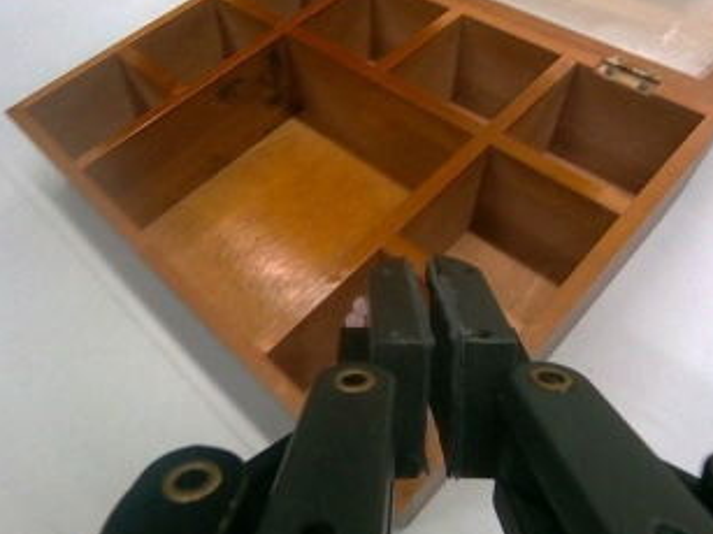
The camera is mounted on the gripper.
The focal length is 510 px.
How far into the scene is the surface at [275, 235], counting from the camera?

24.8cm.

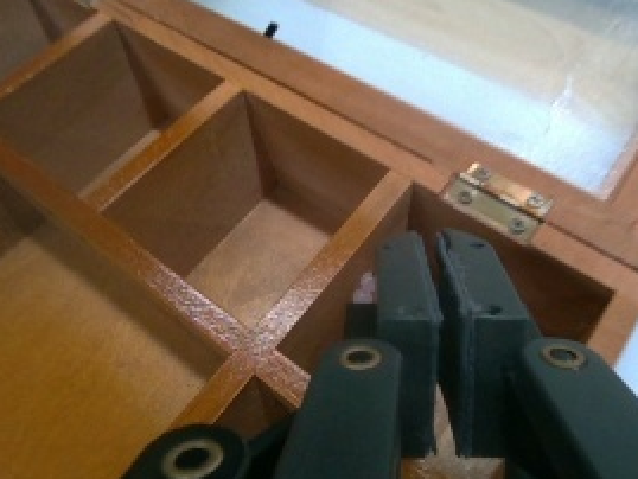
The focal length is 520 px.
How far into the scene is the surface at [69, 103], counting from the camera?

19.5cm.

